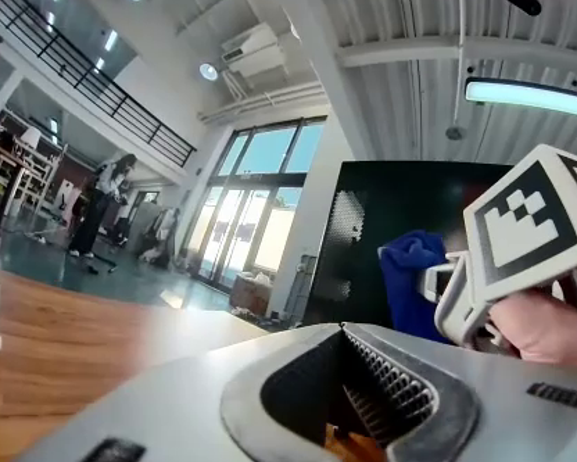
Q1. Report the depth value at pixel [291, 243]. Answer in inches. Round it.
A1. ~138 in

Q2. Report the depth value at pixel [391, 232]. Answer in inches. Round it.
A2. ~12 in

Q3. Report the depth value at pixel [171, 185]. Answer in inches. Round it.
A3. ~259 in

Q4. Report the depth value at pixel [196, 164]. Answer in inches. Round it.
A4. ~246 in

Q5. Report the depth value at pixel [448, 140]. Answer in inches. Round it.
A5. ~76 in

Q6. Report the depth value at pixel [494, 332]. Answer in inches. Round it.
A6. ~4 in

